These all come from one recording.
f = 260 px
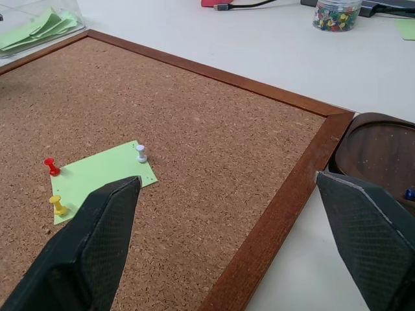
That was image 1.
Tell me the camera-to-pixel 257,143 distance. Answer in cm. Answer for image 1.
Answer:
~20.7 centimetres
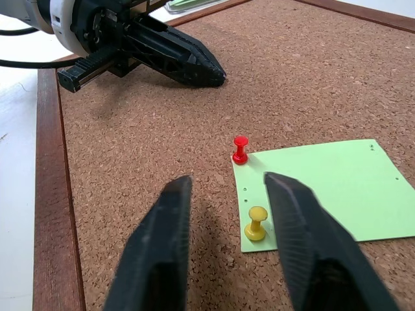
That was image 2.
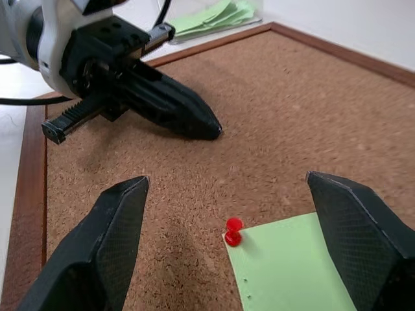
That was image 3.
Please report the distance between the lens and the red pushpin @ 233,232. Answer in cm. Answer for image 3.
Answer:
~11.1 centimetres
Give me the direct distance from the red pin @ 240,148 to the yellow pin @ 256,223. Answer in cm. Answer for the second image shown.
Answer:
~3.9 centimetres
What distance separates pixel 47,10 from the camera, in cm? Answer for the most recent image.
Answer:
~13.8 centimetres
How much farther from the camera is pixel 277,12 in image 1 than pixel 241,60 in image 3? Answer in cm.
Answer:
17.8 centimetres
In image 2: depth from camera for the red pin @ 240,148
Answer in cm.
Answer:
~12.2 centimetres
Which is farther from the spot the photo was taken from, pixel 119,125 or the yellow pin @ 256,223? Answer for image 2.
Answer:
pixel 119,125
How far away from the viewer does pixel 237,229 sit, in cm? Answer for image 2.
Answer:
~10.5 centimetres
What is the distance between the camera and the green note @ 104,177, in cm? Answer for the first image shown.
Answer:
~19.1 centimetres
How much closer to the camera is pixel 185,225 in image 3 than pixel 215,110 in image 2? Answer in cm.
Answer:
3.5 centimetres
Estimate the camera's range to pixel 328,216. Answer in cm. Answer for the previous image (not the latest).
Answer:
~6.8 centimetres
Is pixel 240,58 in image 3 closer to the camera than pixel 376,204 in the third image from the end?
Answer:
no
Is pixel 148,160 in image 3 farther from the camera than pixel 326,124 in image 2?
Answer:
yes
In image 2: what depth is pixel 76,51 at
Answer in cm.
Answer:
~18.8 centimetres
